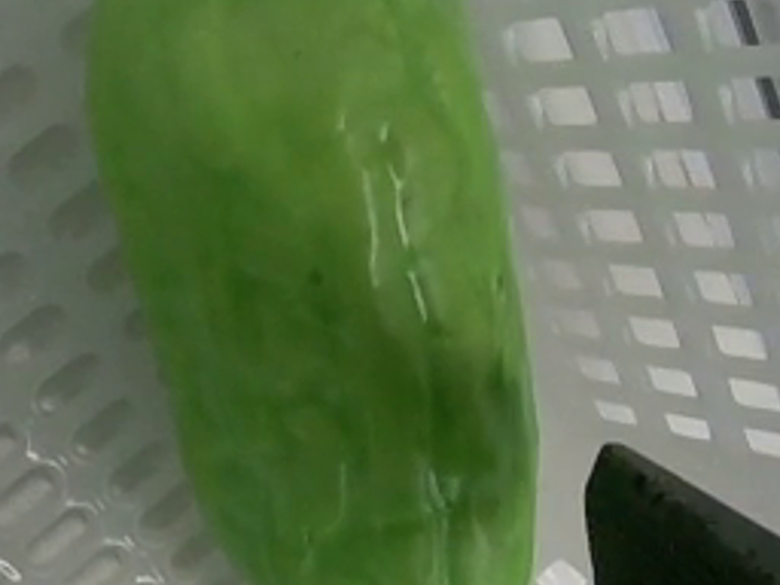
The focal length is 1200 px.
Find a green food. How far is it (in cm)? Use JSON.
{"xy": [294, 138], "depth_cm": 11.6}
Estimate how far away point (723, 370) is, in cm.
17.6
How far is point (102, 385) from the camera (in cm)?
16.5
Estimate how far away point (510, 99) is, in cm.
17.0
